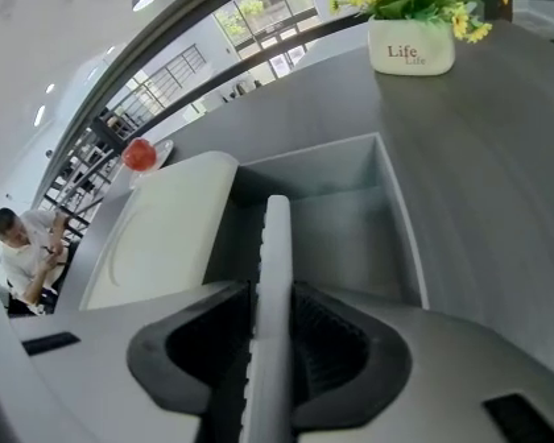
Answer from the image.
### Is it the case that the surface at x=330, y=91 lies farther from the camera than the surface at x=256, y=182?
yes

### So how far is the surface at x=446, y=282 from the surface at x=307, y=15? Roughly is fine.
roughly 8.70 meters

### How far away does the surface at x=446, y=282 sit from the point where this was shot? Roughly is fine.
roughly 0.12 meters

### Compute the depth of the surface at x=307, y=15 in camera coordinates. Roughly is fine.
roughly 4.82 meters

